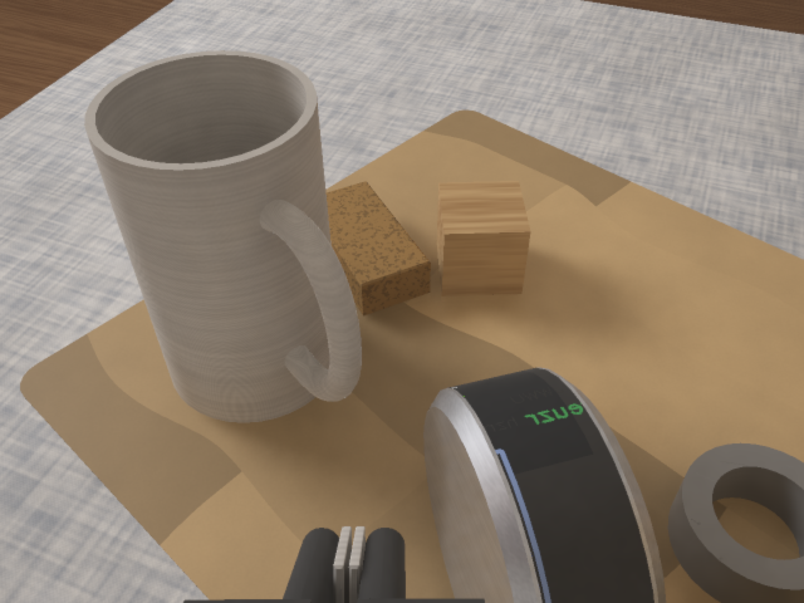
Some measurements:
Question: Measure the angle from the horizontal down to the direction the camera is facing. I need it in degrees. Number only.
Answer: 45

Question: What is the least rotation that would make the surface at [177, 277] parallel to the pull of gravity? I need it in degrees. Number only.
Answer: 0

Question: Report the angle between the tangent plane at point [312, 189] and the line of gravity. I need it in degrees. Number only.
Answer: 0

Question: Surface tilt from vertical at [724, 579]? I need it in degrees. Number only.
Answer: 0

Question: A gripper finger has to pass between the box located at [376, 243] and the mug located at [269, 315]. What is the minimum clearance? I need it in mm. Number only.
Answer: 13

